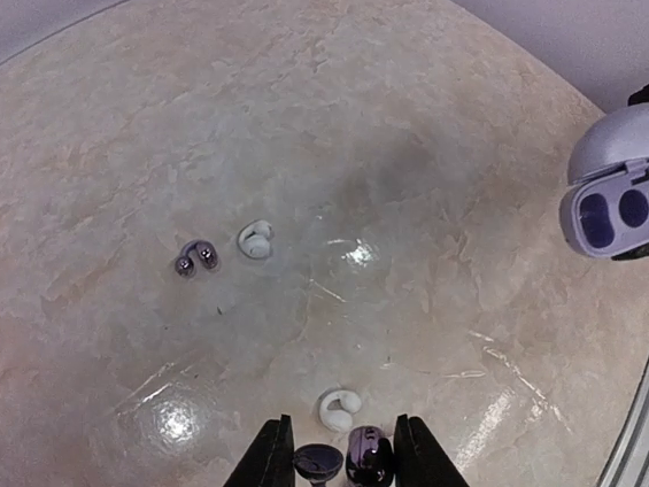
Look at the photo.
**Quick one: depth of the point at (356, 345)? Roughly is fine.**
Its depth is about 0.26m.

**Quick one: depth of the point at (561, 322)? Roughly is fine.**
Its depth is about 0.29m.

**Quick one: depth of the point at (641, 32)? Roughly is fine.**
Its depth is about 0.40m.

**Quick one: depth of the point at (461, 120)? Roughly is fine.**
Its depth is about 0.38m.

